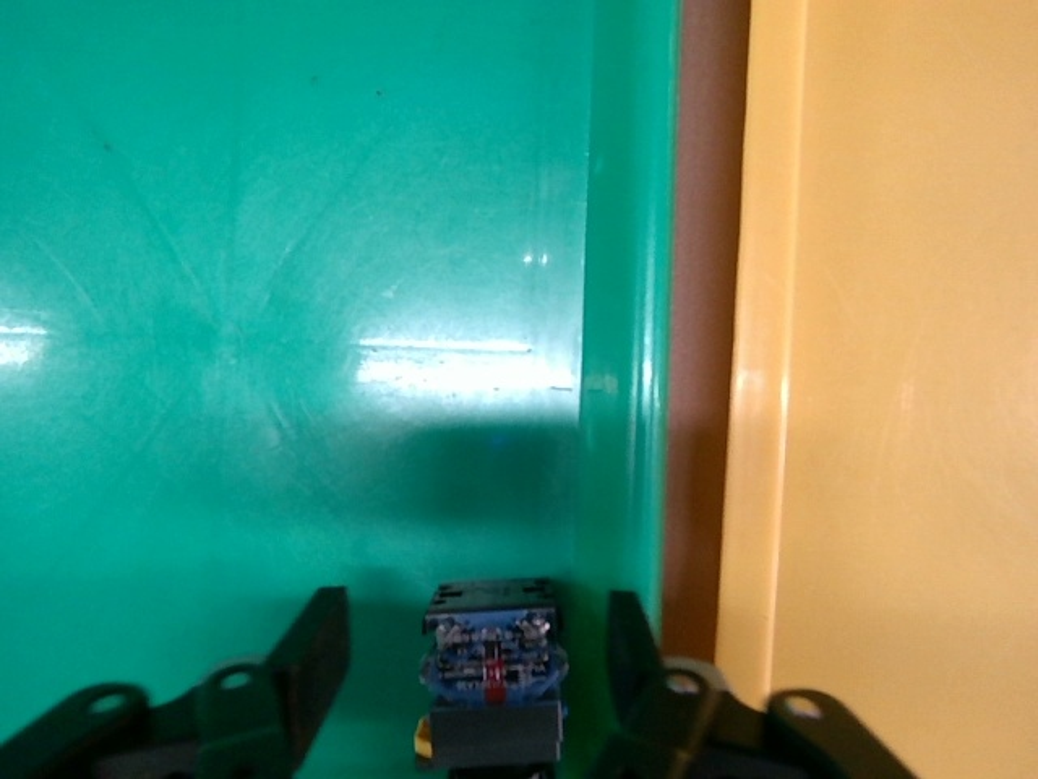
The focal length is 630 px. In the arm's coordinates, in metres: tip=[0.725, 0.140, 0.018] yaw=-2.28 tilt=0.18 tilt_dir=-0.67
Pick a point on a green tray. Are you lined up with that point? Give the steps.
Green tray: pixel (336, 252)
Spot straight below the gripper: (482, 621)
Error right in the picture ≈ -0.044 m
Error up in the picture ≈ 0.103 m
Picture right, in the arm's axes = (cos(yaw), sin(yaw)) = (cos(-2.28), sin(-2.28)) = (-0.651, -0.759)
Picture up, in the arm's axes = (-sin(yaw), cos(yaw)) = (0.759, -0.651)
Move = error right * picture right + error up * picture up = -0.044 * (-0.651, -0.759) + 0.103 * (0.759, -0.651) = (0.107, -0.034) m
Goal = tip + move = (0.725, 0.140) + (0.107, -0.034) = (0.832, 0.106) m
Distance to move = sqrt(0.107^2 + (-0.034)^2) = 0.112 m
Lined up (within 0.02 m)? 0.112 >= 0.02, so no
